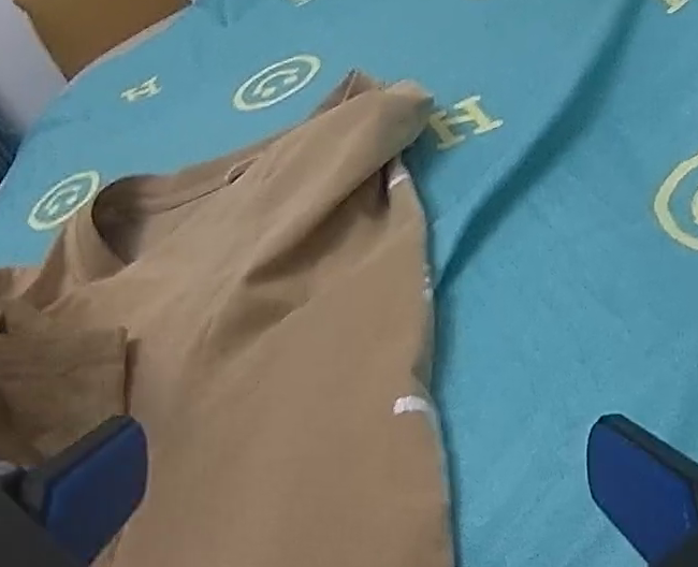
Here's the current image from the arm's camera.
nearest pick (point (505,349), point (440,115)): point (505,349)
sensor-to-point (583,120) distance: 0.419 meters
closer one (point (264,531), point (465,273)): point (264,531)
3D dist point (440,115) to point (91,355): 0.245 meters
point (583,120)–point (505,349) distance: 0.169 meters
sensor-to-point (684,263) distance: 0.318 meters
